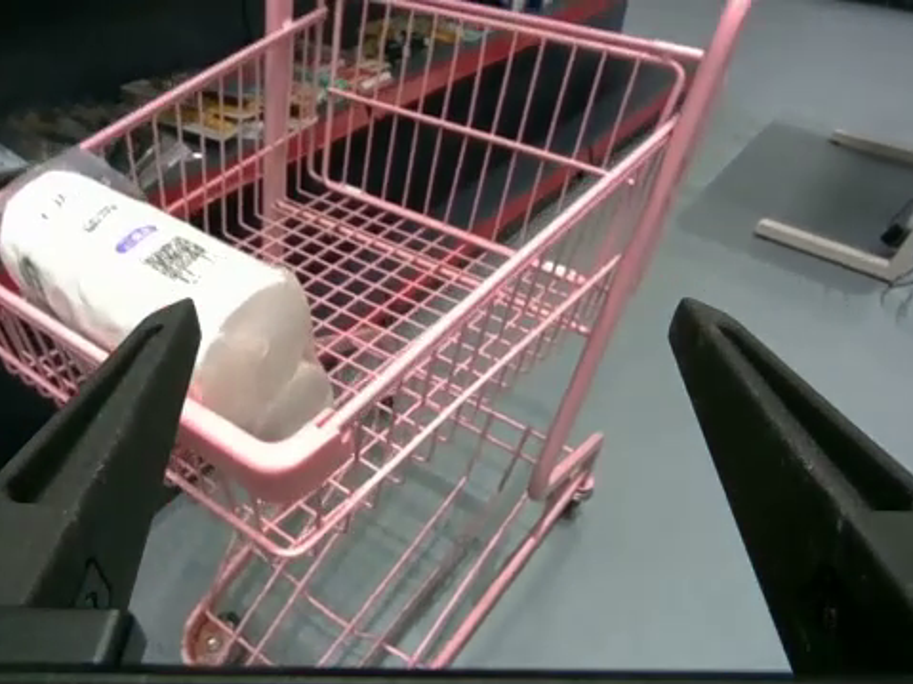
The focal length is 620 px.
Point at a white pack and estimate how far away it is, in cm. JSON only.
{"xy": [147, 284], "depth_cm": 28.8}
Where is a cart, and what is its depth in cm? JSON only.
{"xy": [275, 115], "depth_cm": 64.2}
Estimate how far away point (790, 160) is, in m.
1.904
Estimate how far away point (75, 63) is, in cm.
94.7
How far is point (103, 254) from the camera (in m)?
0.301
